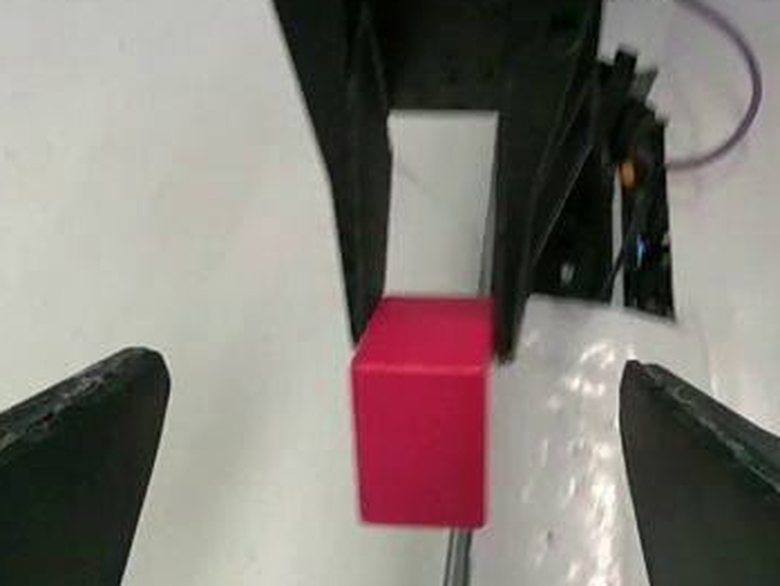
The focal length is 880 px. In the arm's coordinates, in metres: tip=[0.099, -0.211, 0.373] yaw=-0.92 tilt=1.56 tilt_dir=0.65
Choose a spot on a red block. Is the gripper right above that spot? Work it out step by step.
Red block: at (425, 350)
Spot straight below the gripper: (383, 528)
Error right in the picture ≈ 0.009 m
Error up in the picture ≈ 0.030 m
Picture right, in the arm's axes = (cos(yaw), sin(yaw)) = (cos(-0.92), sin(-0.92)) = (0.606, -0.796)
Picture up, in the arm's axes = (-sin(yaw), cos(yaw)) = (0.796, 0.606)
Move = error right × picture right + error up × picture up = 0.009 × (0.606, -0.796) + 0.030 × (0.796, 0.606) = (0.029, 0.011) m
New position = tip + move = (0.099, -0.211) + (0.029, 0.011) = (0.128, -0.200) m
Length of the move = √(0.029² + 0.011²) = 0.031 m
Lined up (within 0.02 m)? 0.031 ≥ 0.02, so no
